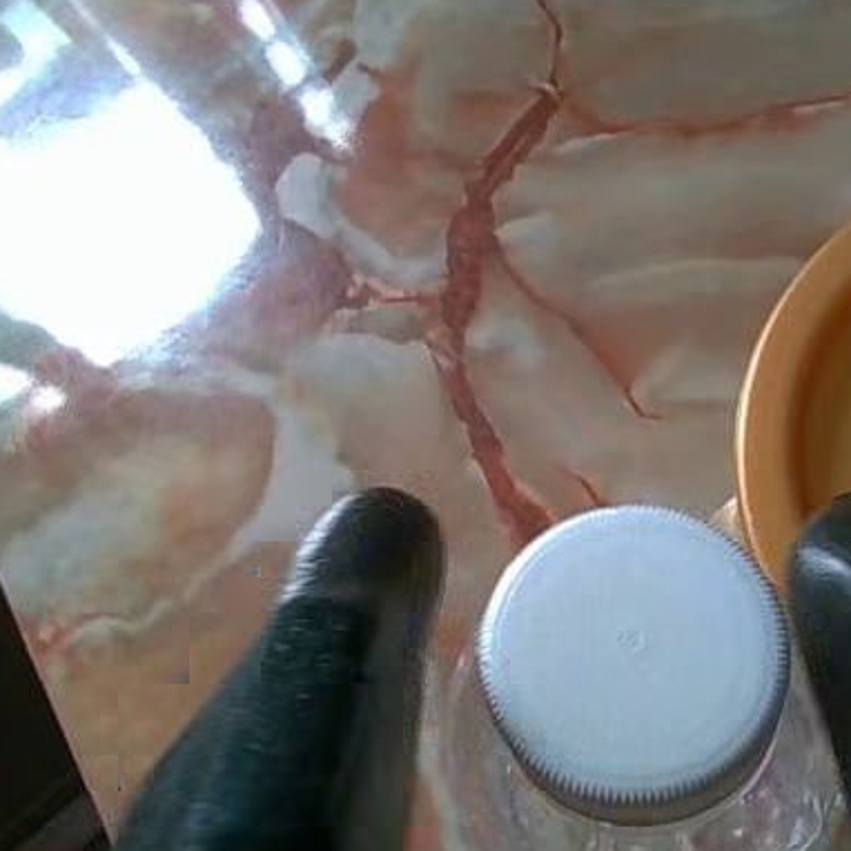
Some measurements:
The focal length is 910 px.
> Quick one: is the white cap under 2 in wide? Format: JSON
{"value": true}
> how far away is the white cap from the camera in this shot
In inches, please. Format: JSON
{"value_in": 3.6}
